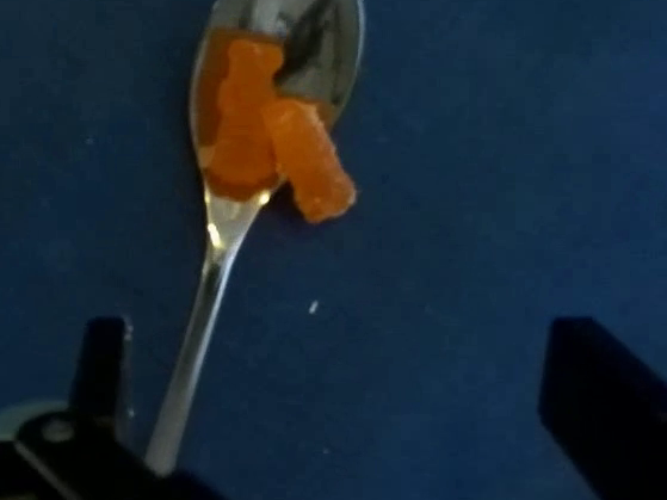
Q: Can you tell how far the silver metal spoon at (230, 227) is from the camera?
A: 19.2 centimetres
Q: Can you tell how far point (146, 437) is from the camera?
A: 19.3 centimetres
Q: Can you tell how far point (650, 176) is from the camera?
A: 21.7 centimetres
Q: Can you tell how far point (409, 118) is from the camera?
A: 20.1 centimetres
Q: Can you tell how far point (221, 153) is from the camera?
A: 18.7 centimetres
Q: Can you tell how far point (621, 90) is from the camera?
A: 21.2 centimetres
